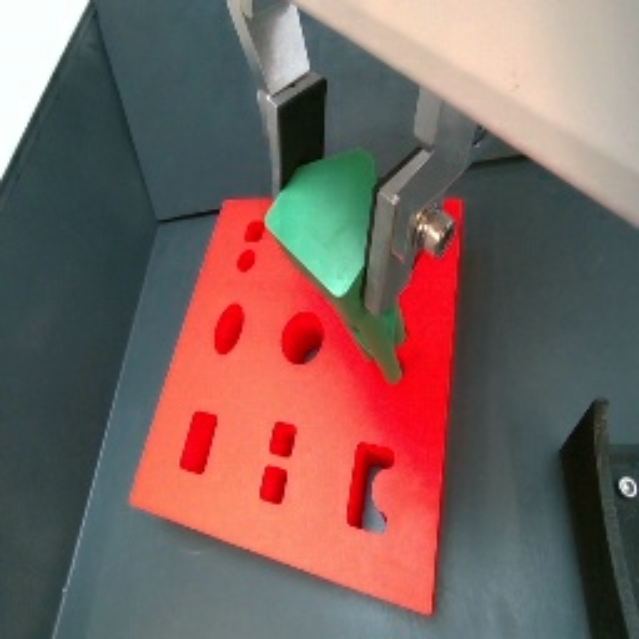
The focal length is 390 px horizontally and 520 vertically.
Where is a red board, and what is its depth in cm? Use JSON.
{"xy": [270, 430], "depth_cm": 29.2}
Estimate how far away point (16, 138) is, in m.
0.367
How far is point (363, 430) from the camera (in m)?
0.271
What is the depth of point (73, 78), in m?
0.416
